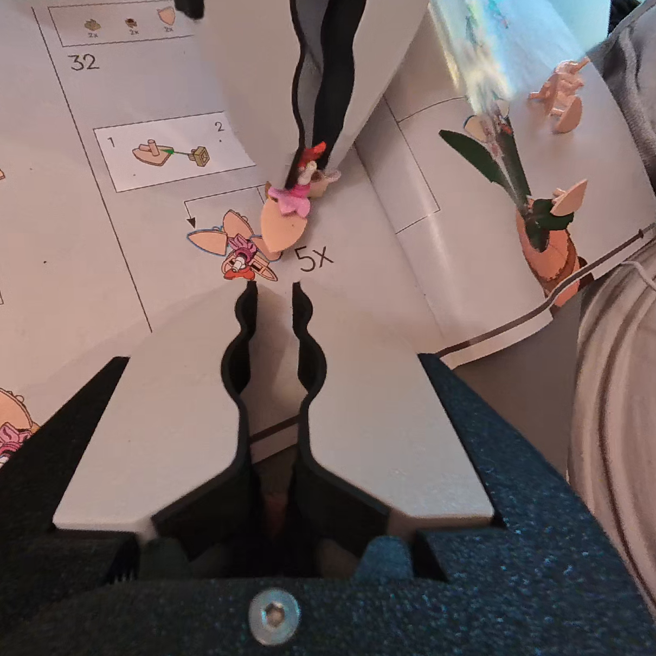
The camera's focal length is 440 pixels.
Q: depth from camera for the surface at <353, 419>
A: 3.2 inches
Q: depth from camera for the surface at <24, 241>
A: 4.7 inches
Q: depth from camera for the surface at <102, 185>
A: 5.2 inches
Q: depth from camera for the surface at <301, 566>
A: 5.2 inches
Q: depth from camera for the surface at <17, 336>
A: 4.5 inches
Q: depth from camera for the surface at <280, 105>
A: 4.5 inches
